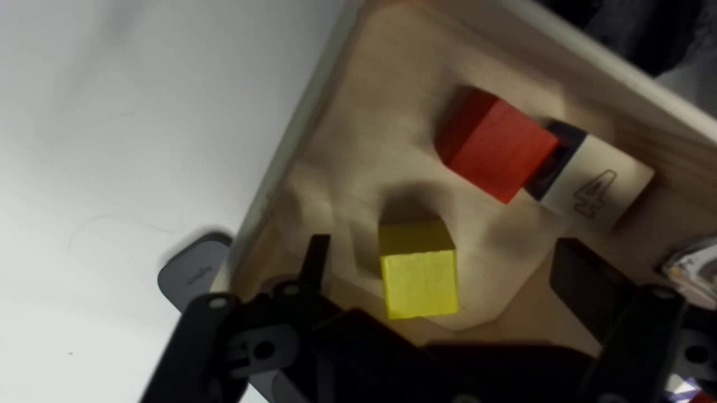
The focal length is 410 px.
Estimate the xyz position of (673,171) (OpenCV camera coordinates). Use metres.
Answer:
(0.106, -0.011, 0.140)

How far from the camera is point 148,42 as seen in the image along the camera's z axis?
0.549 feet

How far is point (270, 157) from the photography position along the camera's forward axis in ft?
0.600

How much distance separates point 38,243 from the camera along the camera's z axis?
203 millimetres

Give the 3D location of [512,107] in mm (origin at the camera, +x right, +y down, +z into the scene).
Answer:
(51, -32, 139)

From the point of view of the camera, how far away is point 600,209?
0.150 meters

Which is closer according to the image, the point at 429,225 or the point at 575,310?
the point at 575,310

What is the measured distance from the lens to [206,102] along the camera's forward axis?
0.576 ft

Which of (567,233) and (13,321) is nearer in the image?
(567,233)

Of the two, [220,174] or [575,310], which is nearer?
[575,310]

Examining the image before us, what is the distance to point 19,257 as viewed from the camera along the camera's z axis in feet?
0.677

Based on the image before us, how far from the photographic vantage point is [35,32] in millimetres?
167

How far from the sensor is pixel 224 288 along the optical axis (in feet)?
0.431

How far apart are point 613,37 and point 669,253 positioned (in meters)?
0.072

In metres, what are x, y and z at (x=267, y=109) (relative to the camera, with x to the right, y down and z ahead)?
(-0.040, -0.040, 0.176)

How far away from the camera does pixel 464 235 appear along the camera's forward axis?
190mm

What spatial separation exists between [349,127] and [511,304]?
0.116 meters

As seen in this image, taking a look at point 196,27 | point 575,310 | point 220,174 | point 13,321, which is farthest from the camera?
point 13,321

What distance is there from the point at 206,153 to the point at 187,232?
42 millimetres

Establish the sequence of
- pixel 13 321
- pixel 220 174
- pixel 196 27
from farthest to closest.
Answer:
1. pixel 13 321
2. pixel 220 174
3. pixel 196 27

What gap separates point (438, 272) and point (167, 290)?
133 millimetres

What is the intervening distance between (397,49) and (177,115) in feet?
0.321
